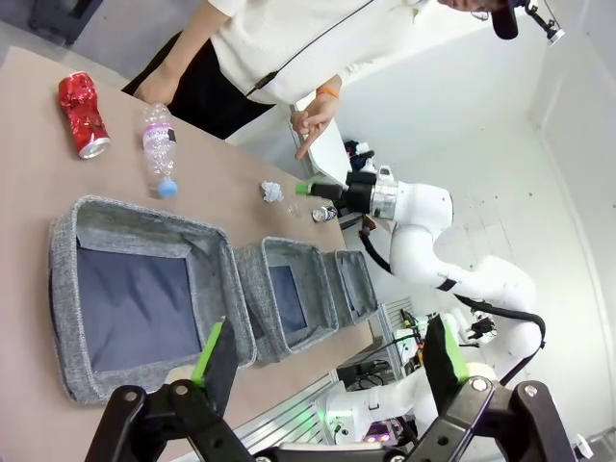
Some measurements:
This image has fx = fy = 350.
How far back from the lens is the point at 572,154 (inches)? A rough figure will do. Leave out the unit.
100
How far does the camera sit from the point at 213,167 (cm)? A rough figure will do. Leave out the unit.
72
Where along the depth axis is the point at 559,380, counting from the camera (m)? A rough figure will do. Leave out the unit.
2.86
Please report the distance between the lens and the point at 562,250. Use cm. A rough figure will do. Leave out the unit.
305
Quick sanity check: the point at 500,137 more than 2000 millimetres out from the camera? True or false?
True.
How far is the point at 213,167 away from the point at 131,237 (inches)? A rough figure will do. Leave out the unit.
12
